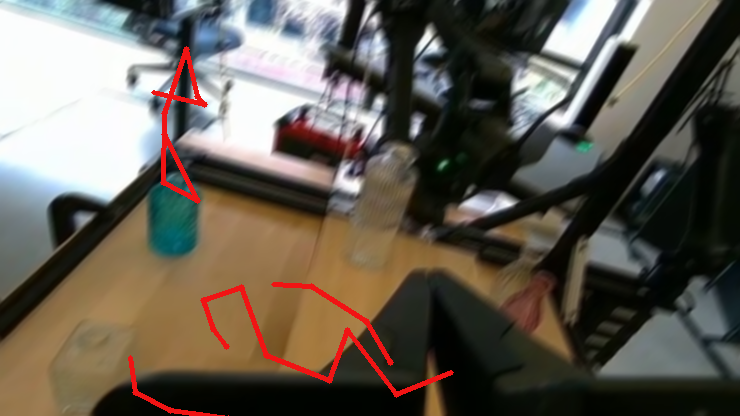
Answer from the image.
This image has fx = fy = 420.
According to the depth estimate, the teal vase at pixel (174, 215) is 0.57 m from the camera.
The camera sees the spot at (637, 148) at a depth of 0.64 m.
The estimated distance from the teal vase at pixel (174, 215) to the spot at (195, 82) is 2.60 m.
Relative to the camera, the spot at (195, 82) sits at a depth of 2.85 m.
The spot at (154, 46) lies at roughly 2.62 m from the camera.
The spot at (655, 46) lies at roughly 2.70 m from the camera.
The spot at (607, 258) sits 2.54 m from the camera.
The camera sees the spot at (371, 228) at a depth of 0.43 m.
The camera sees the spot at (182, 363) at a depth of 0.47 m.
